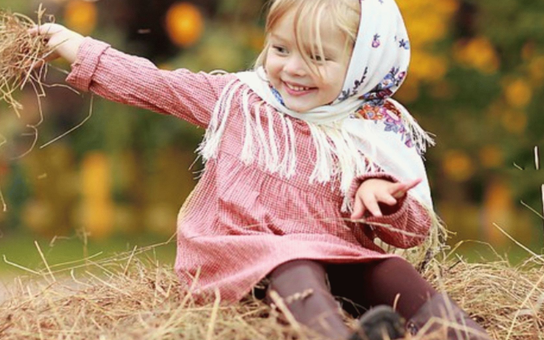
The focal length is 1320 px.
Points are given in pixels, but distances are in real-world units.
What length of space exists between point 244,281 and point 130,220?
557cm

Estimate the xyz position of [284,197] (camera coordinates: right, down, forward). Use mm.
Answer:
(30, 64, 3096)

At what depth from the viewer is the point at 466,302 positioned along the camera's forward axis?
3293 millimetres

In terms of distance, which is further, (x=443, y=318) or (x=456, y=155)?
(x=456, y=155)

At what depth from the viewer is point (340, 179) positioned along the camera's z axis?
3104mm

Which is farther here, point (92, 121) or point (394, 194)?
point (92, 121)

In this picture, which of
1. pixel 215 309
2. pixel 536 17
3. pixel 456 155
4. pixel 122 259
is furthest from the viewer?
pixel 456 155

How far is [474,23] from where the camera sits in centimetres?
827

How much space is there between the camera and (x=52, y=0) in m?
10.6

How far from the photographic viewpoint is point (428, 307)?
289 cm

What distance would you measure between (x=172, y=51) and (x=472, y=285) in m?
6.07

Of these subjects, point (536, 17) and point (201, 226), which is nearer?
point (201, 226)

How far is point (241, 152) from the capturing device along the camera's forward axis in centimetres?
316

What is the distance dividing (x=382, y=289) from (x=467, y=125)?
4.66 meters

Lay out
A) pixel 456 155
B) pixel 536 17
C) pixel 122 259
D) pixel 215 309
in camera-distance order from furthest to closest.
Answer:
pixel 456 155 → pixel 536 17 → pixel 122 259 → pixel 215 309

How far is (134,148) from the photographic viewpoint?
8441 millimetres

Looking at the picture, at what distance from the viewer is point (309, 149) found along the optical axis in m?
3.14

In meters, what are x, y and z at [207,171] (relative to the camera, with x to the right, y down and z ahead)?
(-0.16, 0.00, 3.23)

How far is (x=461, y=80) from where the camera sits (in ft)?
25.5

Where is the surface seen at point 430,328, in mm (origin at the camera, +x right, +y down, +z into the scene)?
(342, 342, 2861)

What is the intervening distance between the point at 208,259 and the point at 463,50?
5.60 m

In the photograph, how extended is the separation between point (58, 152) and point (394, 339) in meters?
5.99

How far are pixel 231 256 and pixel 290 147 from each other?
31 centimetres
